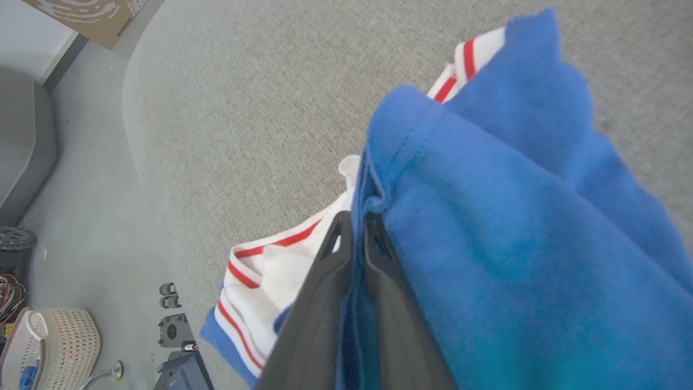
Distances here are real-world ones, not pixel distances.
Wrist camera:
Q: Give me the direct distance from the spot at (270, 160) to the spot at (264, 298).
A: 7.8 cm
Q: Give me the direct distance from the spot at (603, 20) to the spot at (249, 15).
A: 20.8 cm
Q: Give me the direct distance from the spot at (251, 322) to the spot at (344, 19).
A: 17.5 cm
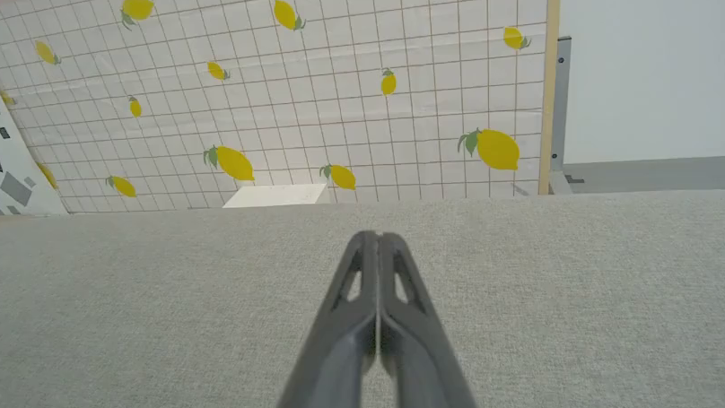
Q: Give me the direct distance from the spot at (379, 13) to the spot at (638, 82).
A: 58.4 cm
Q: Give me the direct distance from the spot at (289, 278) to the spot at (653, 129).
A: 98.5 cm
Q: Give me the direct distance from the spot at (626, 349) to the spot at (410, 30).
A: 69.6 cm
